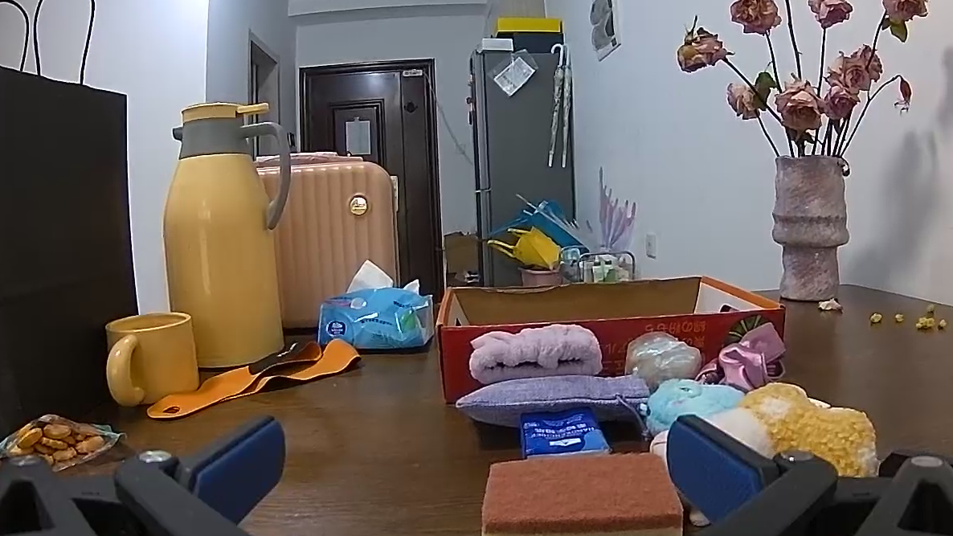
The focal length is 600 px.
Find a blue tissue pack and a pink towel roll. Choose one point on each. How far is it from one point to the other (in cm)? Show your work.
Blue tissue pack: at (562, 432), depth ≈ 38.3 cm
Pink towel roll: at (533, 352), depth ≈ 45.8 cm
Gap across the image ≈ 4.6 cm
Depth gap = 45.8 - 38.3 = 7.5 cm
Distance = √(gap across the image² + depth gap²) = √(4.6² + 7.5²) = 8.8 cm
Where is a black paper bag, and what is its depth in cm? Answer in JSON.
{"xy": [19, 235], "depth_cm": 39.4}
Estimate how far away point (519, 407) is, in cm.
41.8
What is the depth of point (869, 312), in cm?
77.5
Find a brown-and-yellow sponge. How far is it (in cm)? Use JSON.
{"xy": [582, 509], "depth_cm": 27.0}
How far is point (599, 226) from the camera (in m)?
2.933
